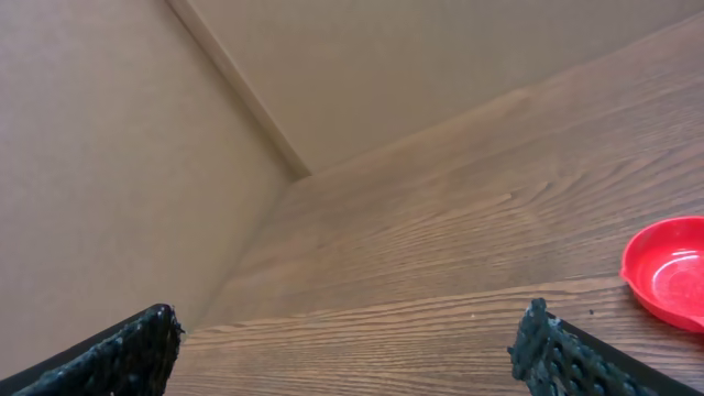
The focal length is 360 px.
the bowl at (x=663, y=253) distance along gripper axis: 0.113 metres
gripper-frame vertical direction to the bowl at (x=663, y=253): down
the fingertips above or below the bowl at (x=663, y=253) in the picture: below
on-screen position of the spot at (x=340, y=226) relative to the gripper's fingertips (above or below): above
